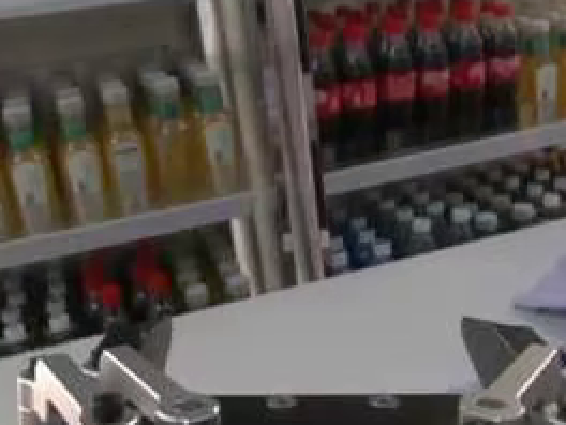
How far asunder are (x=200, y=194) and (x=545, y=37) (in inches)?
26.50

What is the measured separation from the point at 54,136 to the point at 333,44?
47.2 centimetres

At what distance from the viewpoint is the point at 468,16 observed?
1.214 meters

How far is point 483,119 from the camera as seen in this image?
4.175 feet

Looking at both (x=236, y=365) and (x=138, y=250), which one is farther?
(x=138, y=250)

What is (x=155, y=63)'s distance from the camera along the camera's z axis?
3.989 ft

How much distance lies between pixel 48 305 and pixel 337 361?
2.526 feet

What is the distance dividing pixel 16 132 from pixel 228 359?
640 mm

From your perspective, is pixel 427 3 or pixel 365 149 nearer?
pixel 365 149

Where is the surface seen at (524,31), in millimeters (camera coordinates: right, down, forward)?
(436, -327, 1258)

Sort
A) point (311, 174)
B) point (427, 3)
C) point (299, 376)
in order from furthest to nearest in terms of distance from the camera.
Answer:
point (427, 3)
point (311, 174)
point (299, 376)

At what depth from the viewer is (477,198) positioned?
142.0 cm

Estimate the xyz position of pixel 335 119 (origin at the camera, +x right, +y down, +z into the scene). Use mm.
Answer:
(87, -155, 1164)

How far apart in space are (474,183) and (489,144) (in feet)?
0.821

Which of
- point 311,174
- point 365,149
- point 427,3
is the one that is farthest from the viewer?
point 427,3

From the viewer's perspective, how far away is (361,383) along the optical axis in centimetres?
48.3

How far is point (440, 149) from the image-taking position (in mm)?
1218

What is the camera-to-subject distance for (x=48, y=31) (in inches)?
51.04

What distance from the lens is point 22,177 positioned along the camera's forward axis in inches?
40.50

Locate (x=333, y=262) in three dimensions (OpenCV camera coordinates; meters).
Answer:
(0.077, 0.075, 1.094)

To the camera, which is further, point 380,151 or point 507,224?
point 507,224

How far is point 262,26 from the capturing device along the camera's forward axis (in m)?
1.003

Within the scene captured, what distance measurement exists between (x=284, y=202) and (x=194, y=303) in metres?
0.227
